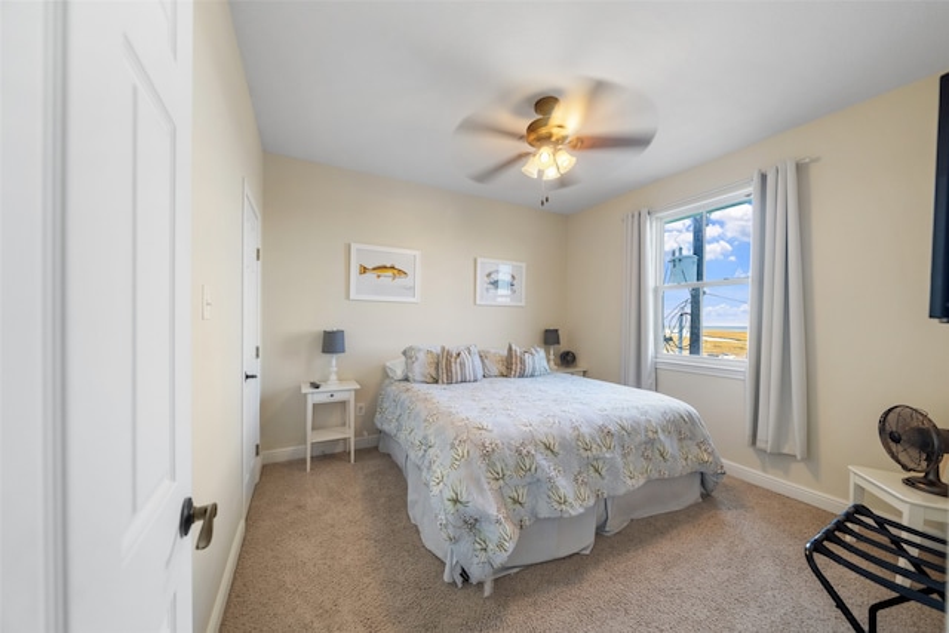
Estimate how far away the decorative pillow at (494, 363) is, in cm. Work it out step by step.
Edges: (480, 359), (507, 359)
True size ≈ 27.9 cm
Size in pixels = 507 − 480 = 27 px
Focal length ≈ 350 px
Depth = focal length × true size / size in pixels = 350 × 27.9 / 27 = 361.7 cm
